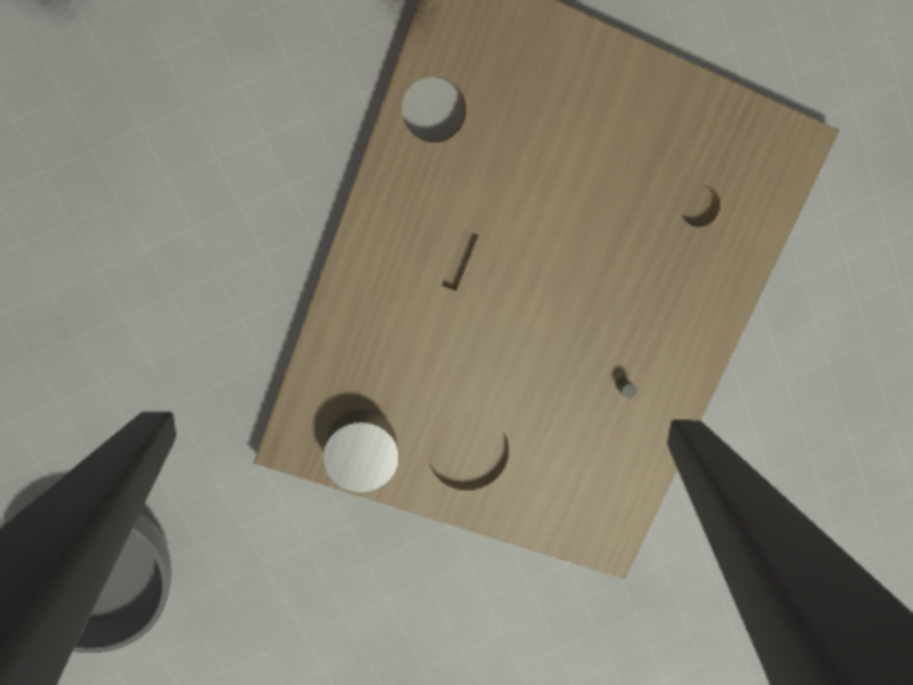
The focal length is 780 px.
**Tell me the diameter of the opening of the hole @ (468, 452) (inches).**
1

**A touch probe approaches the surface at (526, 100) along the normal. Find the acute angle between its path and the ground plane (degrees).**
90

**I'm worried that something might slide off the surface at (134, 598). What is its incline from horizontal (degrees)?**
1

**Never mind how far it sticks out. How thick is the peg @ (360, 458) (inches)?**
1

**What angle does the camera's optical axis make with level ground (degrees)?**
74

